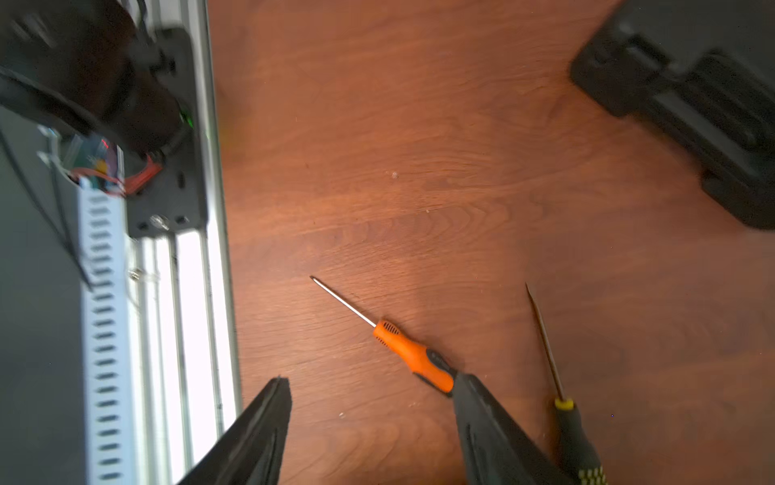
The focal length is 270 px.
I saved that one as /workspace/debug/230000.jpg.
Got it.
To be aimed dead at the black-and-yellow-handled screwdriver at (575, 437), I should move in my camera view down.
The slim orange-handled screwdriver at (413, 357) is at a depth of twenty-three centimetres.
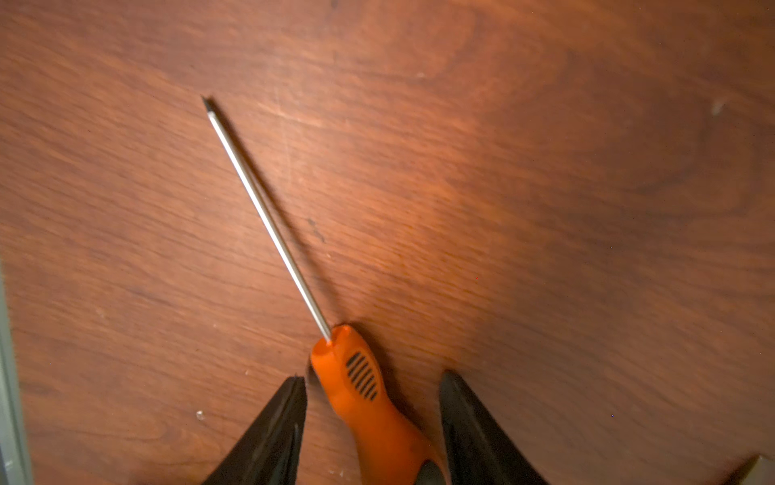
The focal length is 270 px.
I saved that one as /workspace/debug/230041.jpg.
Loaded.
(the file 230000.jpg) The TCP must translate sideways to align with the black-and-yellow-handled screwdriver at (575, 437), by sixteen centimetres right.
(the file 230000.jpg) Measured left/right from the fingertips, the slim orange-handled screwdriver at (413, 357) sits three centimetres right.
